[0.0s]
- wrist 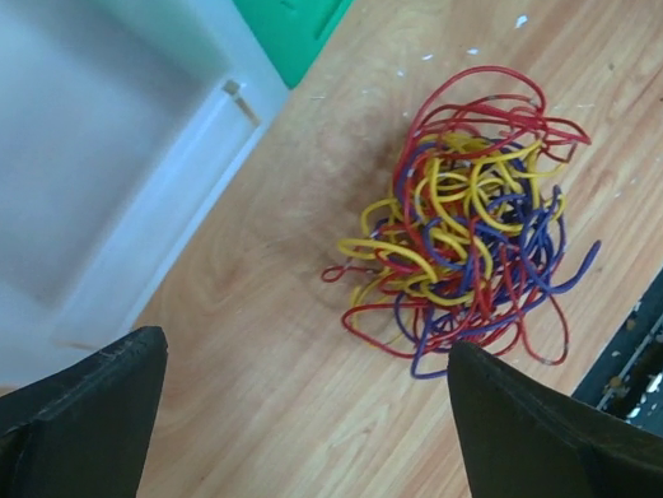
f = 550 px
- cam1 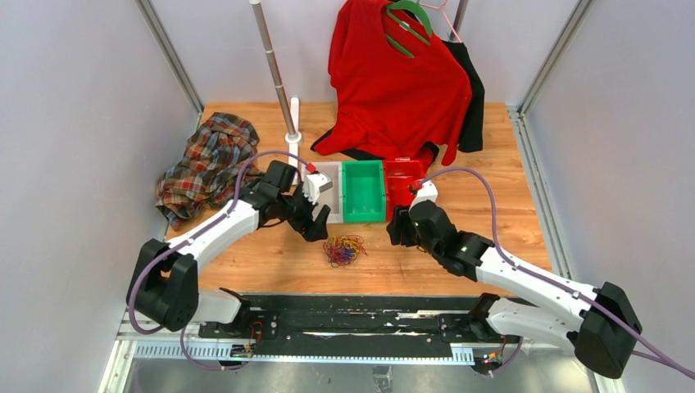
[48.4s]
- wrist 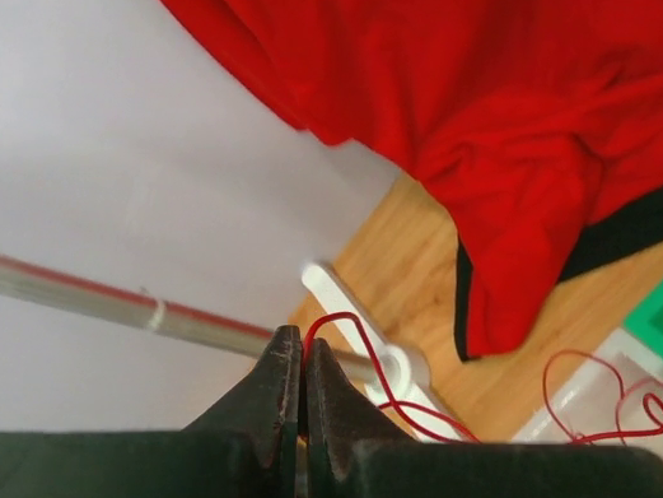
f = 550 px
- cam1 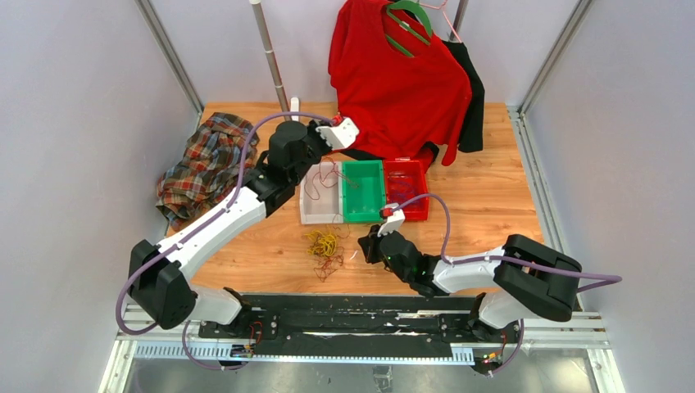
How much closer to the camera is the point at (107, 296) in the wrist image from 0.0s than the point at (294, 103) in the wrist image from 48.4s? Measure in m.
0.308 metres

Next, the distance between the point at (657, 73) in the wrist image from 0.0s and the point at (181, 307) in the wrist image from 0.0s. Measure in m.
0.241 metres

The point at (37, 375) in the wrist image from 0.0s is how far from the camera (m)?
0.153 metres

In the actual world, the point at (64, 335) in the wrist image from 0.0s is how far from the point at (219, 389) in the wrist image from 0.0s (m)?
0.077 metres

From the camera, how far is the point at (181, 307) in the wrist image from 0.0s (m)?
0.212 metres

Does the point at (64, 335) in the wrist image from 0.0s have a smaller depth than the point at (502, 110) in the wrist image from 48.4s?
Yes

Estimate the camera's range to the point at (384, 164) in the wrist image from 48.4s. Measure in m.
0.601 metres

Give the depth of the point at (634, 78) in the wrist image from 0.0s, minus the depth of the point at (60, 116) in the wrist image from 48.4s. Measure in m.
-0.182 metres

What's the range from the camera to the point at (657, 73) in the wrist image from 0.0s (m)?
0.266 metres

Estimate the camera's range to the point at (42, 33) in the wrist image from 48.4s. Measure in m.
0.409 metres

